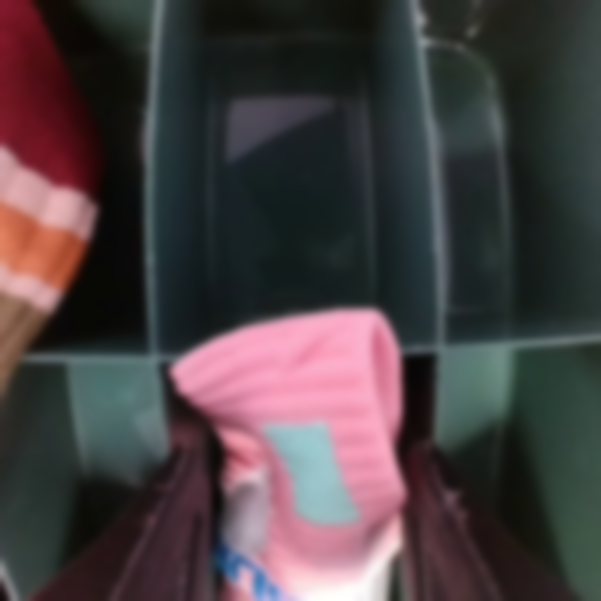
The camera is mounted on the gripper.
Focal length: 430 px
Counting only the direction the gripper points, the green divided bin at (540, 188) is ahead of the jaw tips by 0.081 m.
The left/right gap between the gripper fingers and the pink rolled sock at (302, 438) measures 0.001 m to the left.
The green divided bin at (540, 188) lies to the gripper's right.
